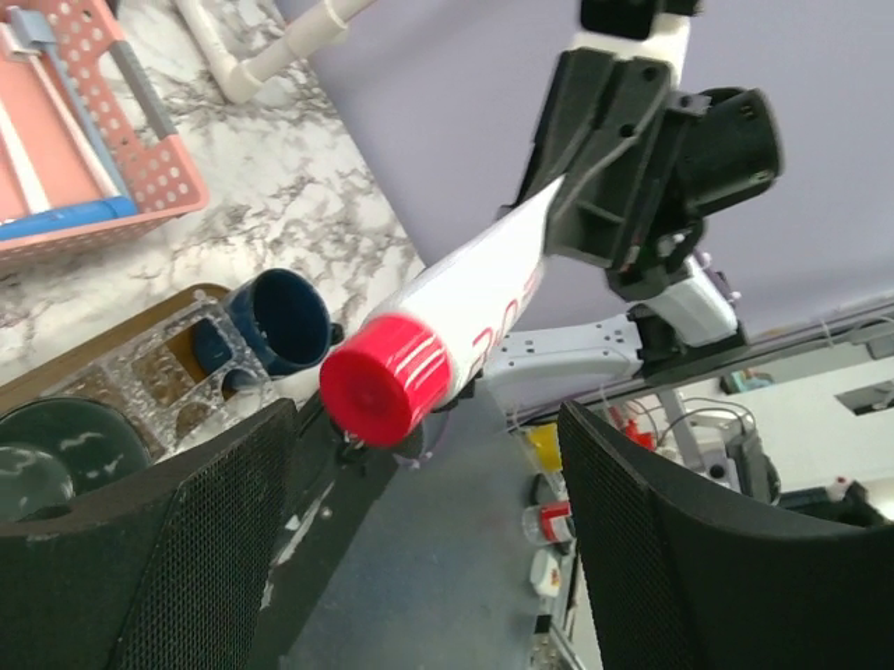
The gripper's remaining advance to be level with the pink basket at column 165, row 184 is 31.9 centimeters.
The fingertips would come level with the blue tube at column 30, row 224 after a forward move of 22.2 centimeters.
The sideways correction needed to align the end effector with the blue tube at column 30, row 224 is 28.4 centimeters left.
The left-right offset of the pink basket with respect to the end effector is 23.7 centimeters left.
